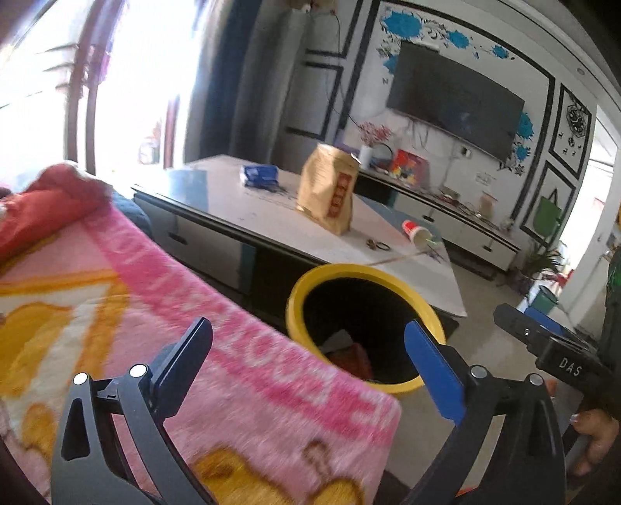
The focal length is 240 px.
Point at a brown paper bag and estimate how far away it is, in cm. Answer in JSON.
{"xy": [330, 171], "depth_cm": 67.9}
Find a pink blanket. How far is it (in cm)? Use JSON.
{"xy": [270, 423], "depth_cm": 15.3}
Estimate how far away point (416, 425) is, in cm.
66.3
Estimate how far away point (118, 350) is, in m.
0.156
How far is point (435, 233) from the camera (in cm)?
103.6
